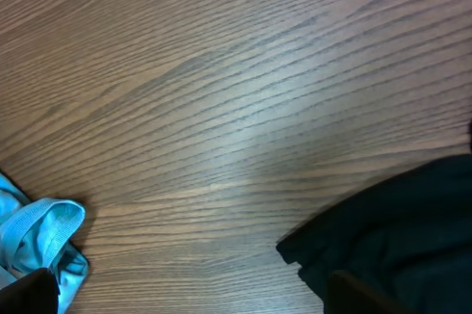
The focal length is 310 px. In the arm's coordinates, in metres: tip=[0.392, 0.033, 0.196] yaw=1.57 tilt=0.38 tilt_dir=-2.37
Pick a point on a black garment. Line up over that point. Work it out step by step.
Black garment: at (409, 234)
Spot straight below the gripper: (249, 175)
Gap right in the picture: about 0.128 m
Gap up in the picture: about -0.038 m
Picture right, in the arm's axes = (cos(yaw), sin(yaw)) = (cos(1.57), sin(1.57)) = (0.001, 1.000)
Picture up, in the arm's axes = (-sin(yaw), cos(yaw)) = (-1.000, 0.001)
Move = gap right * picture right + gap up * picture up = 0.128 * (0.001, 1.000) + (-0.038) * (-1.000, 0.001) = (0.038, 0.128) m
Target = tip + move = (0.392, 0.033) + (0.038, 0.128) = (0.430, 0.161) m
Length of the move = sqrt(0.038^2 + 0.128^2) = 0.134 m
Lined up before the move (within 0.02 m)? 0.134 >= 0.02, so no
